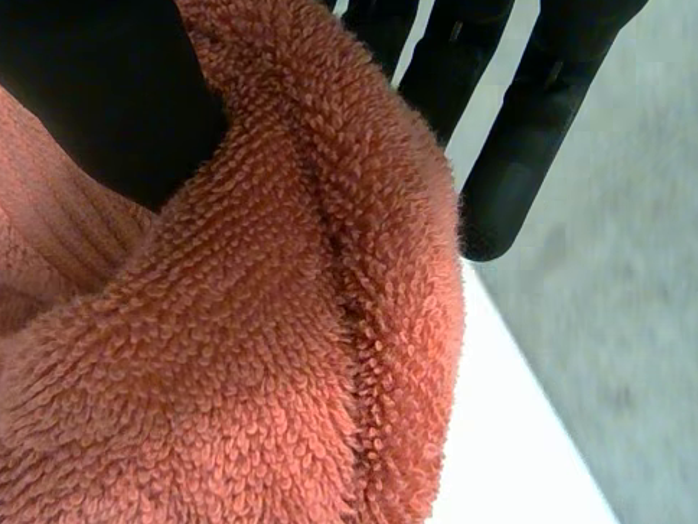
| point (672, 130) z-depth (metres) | 0.627 |
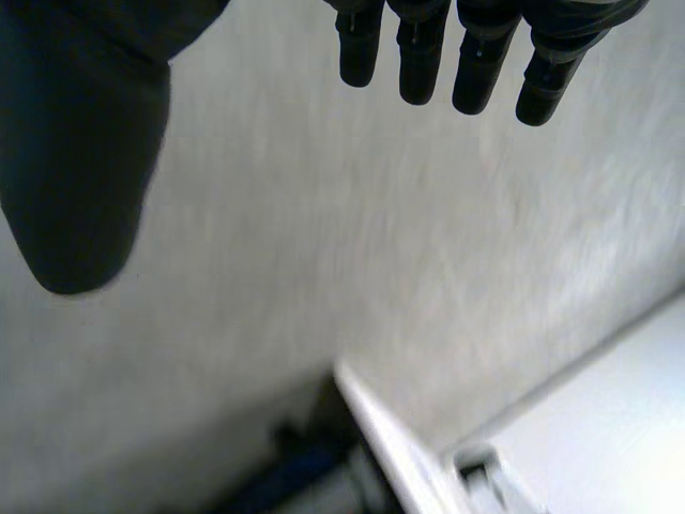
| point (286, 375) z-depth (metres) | 1.069 |
